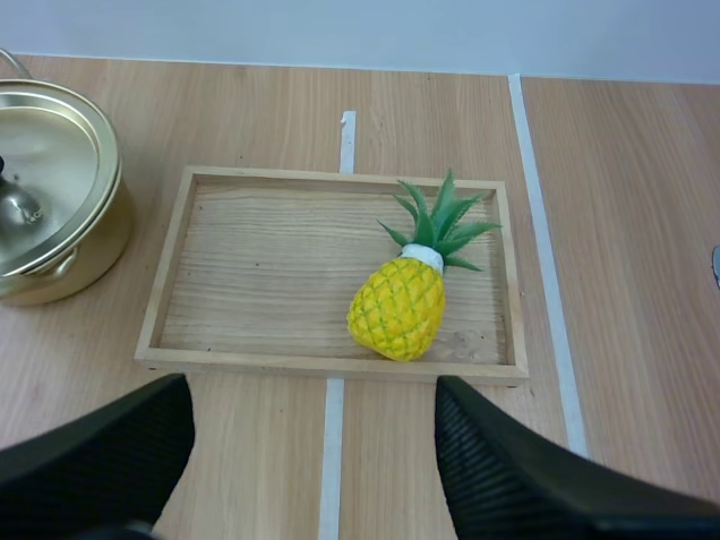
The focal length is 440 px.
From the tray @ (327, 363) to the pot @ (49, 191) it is 21.5 cm.
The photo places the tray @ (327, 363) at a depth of 29.5 cm.
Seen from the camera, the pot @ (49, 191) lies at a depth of 28.9 cm.
